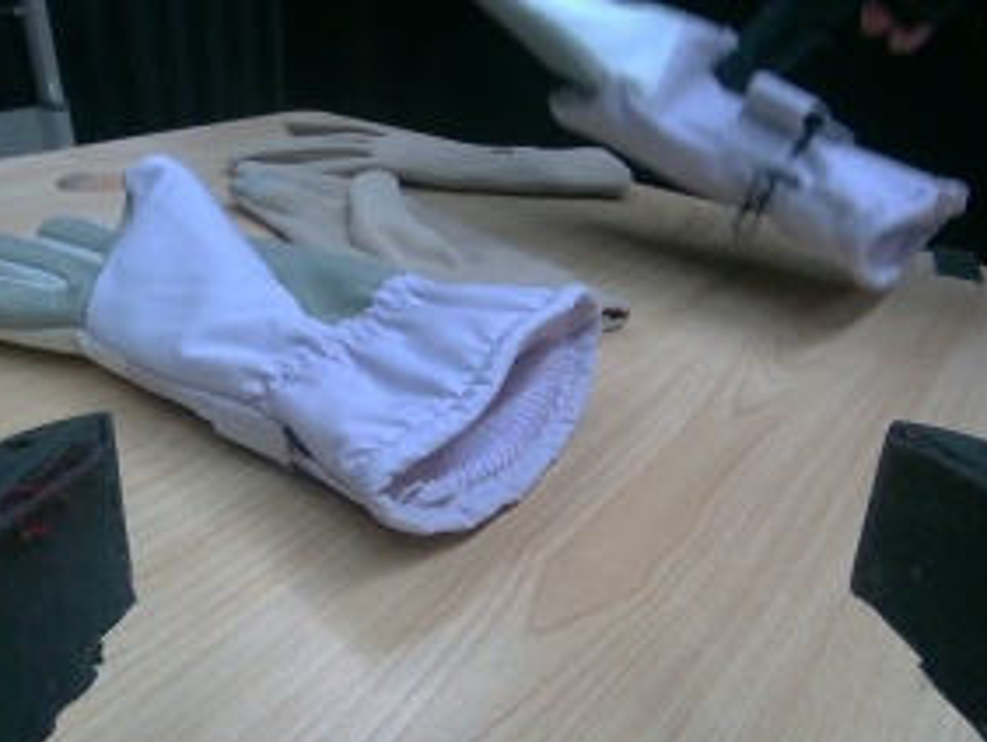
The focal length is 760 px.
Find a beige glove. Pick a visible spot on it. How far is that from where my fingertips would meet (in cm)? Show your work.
Where the fingertips would meet: at (489, 464), depth: about 11.2 cm
Beige glove: at (334, 148), depth: about 47.0 cm
Ahead = object depth - fingertip depth = 47.0 - 11.2 = 35.8 cm
Right of the fingertips: about -6.2 cm
Down from the fingertips: about -17.4 cm
Distance = sqrt(ahead^2 + right^2 + down^2) = sqrt(35.8^2 + (-6.2)^2 + (-17.4)^2) = 40.3 cm
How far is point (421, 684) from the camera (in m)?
0.157
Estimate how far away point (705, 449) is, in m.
0.237
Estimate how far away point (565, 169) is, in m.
0.476
